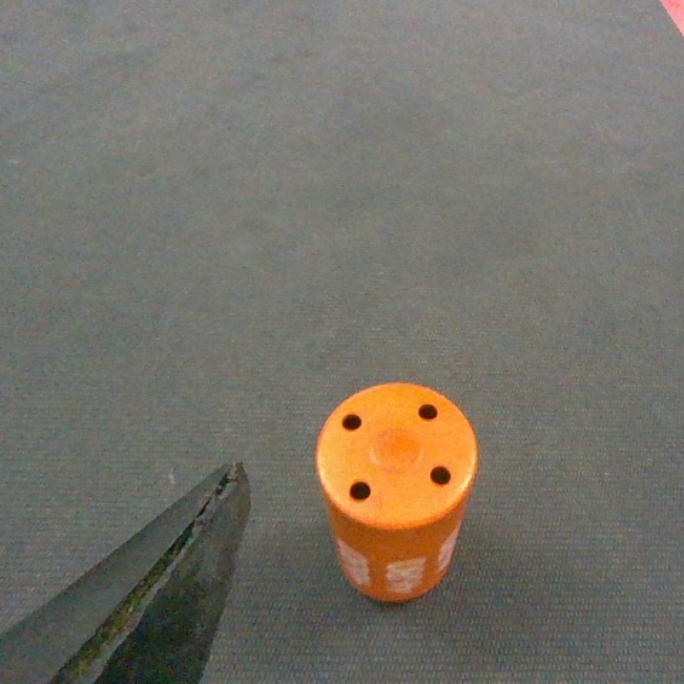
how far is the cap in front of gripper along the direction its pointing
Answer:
0.033m
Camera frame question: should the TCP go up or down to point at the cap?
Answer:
down
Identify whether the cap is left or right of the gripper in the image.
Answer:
left
